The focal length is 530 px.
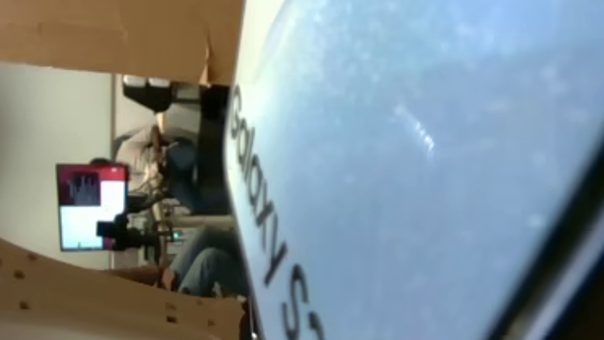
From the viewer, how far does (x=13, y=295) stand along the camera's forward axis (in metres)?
0.26

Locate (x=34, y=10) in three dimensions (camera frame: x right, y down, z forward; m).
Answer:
(-0.363, -0.216, 0.714)

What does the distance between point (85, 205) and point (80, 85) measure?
1.39 m

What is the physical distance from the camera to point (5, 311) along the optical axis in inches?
10.10

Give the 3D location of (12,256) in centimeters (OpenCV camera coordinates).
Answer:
(-15.8, 4.7, 27.6)

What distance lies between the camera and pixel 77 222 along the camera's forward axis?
8.678 ft

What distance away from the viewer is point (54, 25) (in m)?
0.73

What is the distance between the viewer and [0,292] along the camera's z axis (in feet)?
0.85

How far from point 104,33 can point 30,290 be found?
564mm

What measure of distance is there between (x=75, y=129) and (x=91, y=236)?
1.30 meters

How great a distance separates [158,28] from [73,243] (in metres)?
2.19

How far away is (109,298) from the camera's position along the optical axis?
300 mm

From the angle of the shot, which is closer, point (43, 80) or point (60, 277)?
point (60, 277)

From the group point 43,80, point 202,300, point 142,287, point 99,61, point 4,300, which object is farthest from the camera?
point 43,80

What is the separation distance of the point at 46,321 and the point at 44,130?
12.291 feet

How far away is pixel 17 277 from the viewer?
27.4cm

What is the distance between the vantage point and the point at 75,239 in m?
2.65

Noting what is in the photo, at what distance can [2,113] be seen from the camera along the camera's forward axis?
3.51 meters

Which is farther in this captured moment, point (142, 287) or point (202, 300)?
point (202, 300)

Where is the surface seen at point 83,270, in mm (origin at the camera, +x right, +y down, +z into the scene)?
(-129, 59, 300)

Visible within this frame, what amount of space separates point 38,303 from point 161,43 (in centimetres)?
58.2

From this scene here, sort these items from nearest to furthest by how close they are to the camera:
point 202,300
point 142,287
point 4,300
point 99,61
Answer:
1. point 4,300
2. point 142,287
3. point 202,300
4. point 99,61

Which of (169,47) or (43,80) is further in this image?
(43,80)
